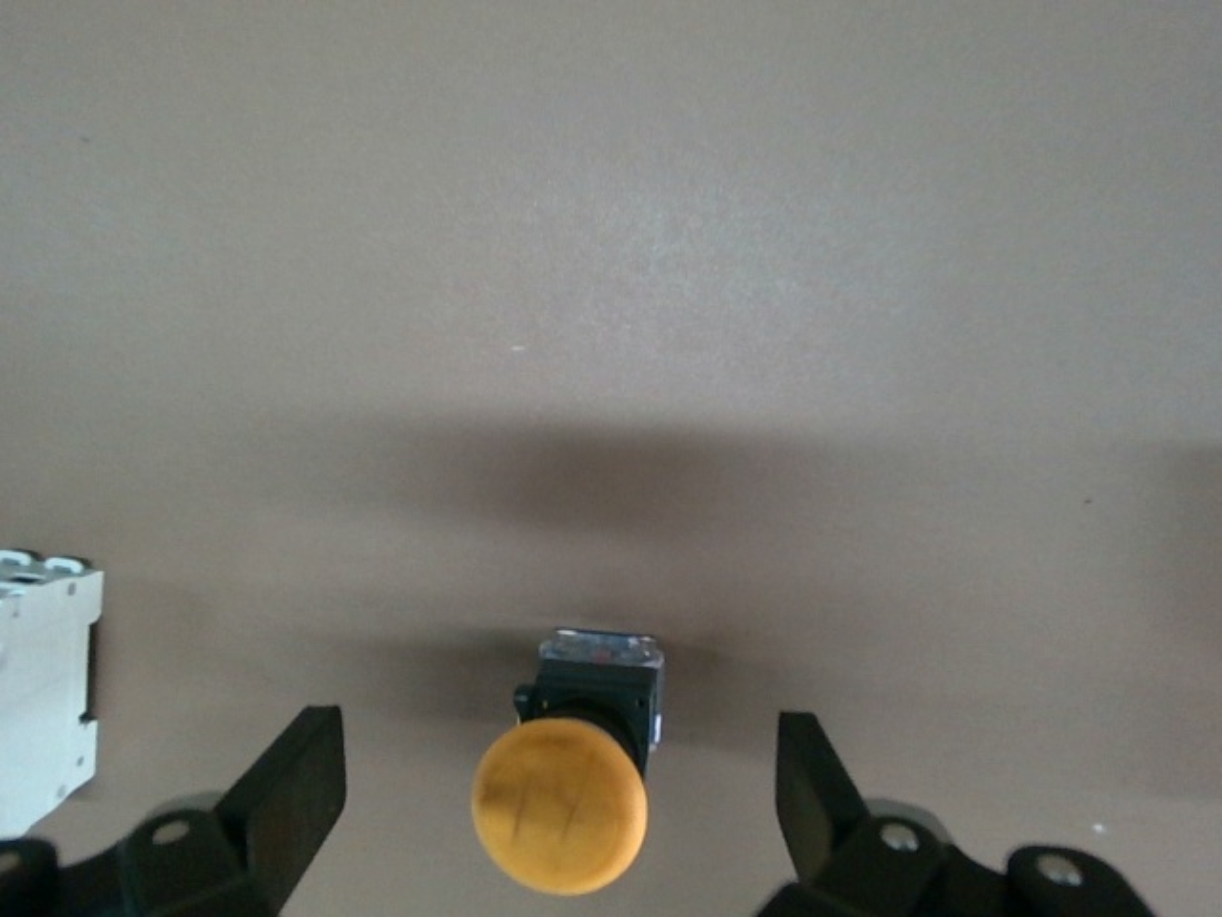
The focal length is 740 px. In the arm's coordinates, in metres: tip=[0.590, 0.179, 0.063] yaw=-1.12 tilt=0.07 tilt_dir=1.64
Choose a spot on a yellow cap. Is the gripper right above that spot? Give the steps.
Yellow cap: at (558, 797)
Where the gripper would land: (567, 730)
Gap right in the image ≈ -0.001 m
Gap up in the image ≈ -0.011 m
Image right, in the arm's axes = (cos(yaw), sin(yaw)) = (cos(-1.12), sin(-1.12)) = (0.436, -0.900)
Image up, in the arm's axes = (-sin(yaw), cos(yaw)) = (0.900, 0.436)
Move = gap right · image right + gap up · image up = -0.001 · (0.436, -0.900) + (-0.011) · (0.900, 0.436) = (-0.010, -0.004) m
New position = tip + move = (0.590, 0.179) + (-0.010, -0.004) = (0.580, 0.175) m
Length of the move = √((-0.010)² + (-0.004)²) = 0.011 m
Lined up (within 0.02 m)? 0.011 < 0.02, so yes
